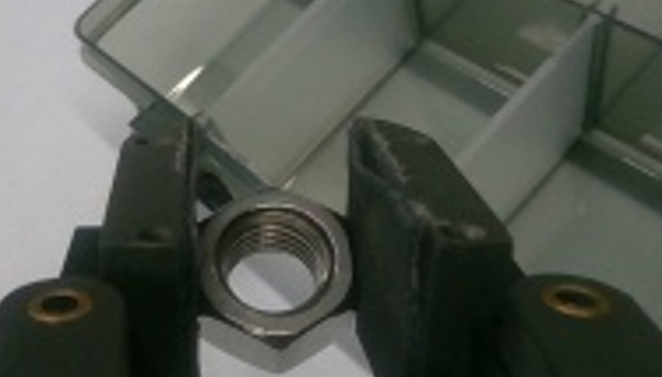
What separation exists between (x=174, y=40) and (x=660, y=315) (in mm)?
132

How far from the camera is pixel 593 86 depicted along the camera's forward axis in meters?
0.167

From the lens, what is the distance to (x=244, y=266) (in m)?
0.188

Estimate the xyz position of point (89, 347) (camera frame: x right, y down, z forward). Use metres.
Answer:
(-0.021, 0.014, 0.065)

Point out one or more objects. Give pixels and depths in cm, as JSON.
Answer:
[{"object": "box", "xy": [600, 47], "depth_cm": 15.5}, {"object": "steel nut", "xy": [269, 273], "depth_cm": 18.6}]

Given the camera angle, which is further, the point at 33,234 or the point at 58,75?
the point at 58,75

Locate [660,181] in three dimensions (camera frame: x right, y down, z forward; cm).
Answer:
(7.0, -0.1, 17.7)

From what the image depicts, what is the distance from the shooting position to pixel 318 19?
0.168m

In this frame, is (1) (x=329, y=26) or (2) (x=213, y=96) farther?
(2) (x=213, y=96)

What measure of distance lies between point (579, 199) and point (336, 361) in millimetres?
65

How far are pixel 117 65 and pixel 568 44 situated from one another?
9.4 centimetres

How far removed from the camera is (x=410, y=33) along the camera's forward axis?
20.0 cm

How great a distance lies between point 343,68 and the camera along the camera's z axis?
185 millimetres

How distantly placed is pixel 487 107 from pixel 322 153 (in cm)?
4.2

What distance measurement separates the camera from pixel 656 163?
0.178 m

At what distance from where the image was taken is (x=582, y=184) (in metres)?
0.180

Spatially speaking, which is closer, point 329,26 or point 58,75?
point 329,26

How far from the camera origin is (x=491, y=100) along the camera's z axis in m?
0.195
